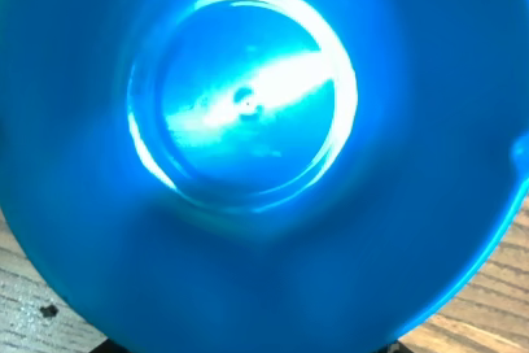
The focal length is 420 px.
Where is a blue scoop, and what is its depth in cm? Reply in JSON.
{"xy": [257, 139], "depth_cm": 10.6}
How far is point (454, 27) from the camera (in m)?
0.08
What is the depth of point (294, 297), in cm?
8.9
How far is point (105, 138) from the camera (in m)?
0.09
